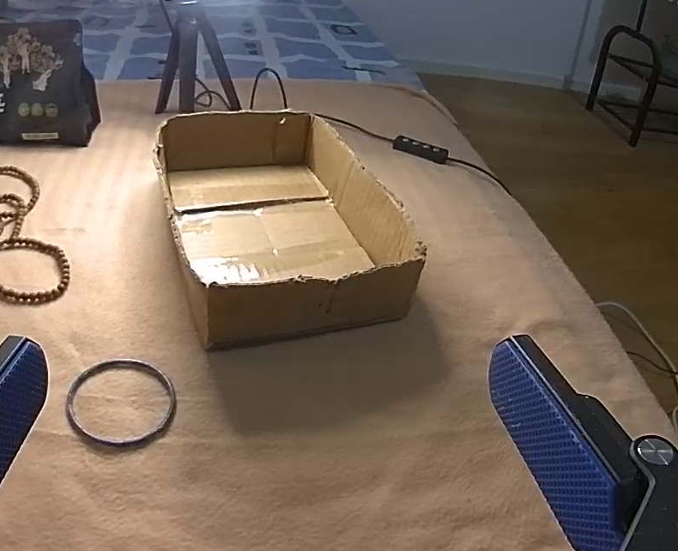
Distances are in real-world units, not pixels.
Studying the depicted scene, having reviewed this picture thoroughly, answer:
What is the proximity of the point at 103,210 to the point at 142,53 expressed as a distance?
21.56 inches

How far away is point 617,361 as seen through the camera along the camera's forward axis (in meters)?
0.412

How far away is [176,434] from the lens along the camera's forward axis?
306 millimetres

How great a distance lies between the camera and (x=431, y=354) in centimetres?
39.3

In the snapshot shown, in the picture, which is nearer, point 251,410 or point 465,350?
point 251,410

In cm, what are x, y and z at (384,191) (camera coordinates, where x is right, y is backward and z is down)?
(3.9, -43.9, -6.9)

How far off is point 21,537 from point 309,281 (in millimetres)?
236

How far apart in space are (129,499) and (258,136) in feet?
1.285

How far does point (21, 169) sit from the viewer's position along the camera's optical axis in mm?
495

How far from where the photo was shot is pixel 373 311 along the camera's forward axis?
391 mm

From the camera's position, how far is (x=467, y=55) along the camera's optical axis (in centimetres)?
194.7

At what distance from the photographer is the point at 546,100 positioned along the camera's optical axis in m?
1.933

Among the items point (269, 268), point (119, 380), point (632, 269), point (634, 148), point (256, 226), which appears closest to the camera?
point (119, 380)

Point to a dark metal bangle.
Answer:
(120, 402)

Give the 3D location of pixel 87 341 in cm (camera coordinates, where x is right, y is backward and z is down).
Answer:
(-17.6, -34.6, 5.2)

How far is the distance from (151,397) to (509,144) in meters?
1.479

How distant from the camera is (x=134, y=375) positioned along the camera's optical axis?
0.333 m

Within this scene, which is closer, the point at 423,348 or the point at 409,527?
the point at 409,527
